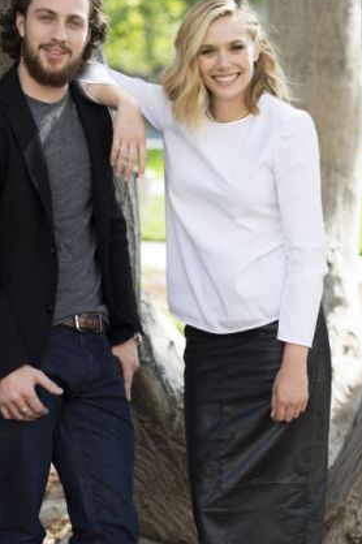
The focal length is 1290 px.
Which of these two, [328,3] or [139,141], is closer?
[139,141]

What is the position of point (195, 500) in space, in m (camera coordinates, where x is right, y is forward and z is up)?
(0.04, 3.76, -0.67)

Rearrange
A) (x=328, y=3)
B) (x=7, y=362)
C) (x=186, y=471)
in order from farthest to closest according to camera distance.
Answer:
(x=328, y=3), (x=186, y=471), (x=7, y=362)

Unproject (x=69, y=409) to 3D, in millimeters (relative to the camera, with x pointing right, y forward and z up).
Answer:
(-307, 3536, -378)

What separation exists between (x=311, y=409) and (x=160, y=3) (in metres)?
37.4

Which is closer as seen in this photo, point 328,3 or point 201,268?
point 201,268

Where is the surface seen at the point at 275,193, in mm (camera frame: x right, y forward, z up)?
(258, 3556, 215)

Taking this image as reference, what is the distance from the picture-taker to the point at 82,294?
11.7ft

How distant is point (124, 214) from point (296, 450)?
3.36ft

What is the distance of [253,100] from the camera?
11.8 ft

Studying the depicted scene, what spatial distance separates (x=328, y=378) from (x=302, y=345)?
0.25 m

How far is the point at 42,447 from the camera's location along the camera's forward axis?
3.45 metres

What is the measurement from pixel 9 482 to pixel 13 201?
75 cm

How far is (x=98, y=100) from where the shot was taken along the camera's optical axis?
3.69 meters

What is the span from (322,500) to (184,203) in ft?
3.17

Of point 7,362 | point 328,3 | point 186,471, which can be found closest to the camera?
point 7,362

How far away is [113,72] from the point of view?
12.7 ft

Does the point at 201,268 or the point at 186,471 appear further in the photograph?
the point at 186,471

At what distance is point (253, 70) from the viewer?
11.9 feet

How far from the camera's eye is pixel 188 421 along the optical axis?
149 inches

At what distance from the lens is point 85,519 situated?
11.5 feet

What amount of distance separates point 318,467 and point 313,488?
0.06m

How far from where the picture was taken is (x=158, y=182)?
19.6 m
